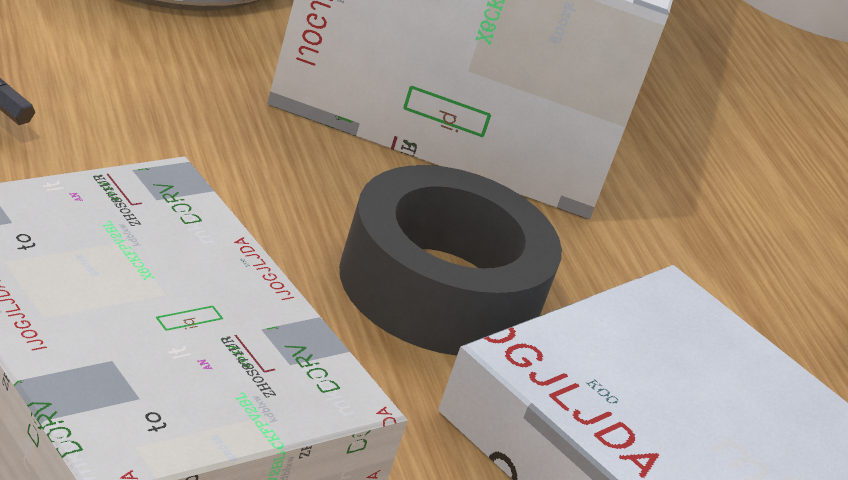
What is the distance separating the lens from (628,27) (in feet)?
1.553

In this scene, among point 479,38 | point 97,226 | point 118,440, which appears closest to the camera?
point 118,440

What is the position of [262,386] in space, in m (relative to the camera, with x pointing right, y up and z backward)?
(-0.031, -0.028, -0.370)

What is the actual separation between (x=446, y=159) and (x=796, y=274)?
0.323 feet

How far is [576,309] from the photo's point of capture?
1.424 ft

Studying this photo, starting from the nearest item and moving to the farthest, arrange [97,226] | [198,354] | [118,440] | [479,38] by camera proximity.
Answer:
[118,440] → [198,354] → [97,226] → [479,38]

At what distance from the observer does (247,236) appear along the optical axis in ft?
1.342

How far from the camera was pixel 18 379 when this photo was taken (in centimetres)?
35.3

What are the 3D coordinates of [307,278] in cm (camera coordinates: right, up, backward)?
(-2.7, -0.9, -45.1)

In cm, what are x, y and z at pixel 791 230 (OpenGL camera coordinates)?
(10.2, 0.3, -52.9)

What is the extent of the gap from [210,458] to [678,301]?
141 millimetres

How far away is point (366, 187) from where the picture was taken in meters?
0.454

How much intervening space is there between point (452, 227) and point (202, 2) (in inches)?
4.44

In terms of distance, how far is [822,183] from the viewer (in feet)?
1.822

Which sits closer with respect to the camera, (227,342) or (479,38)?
(227,342)

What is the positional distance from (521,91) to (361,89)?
43mm

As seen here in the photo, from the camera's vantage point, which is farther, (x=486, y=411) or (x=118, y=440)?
(x=486, y=411)

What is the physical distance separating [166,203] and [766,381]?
0.459 ft

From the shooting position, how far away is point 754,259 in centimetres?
51.1

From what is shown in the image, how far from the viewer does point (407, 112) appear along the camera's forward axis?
50.0cm

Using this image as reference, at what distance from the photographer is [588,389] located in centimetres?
41.1

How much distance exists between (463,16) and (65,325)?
15.6 cm

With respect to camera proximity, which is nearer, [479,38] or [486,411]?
[486,411]
